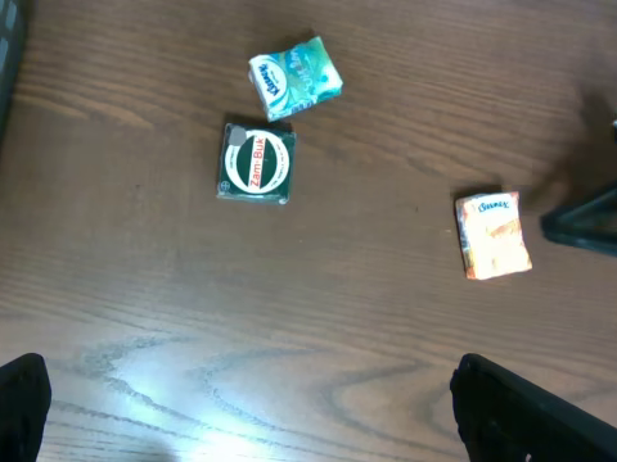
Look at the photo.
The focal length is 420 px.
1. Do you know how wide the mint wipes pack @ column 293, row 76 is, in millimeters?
69 millimeters
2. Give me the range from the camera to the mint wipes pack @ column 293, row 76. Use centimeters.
35.7 centimeters
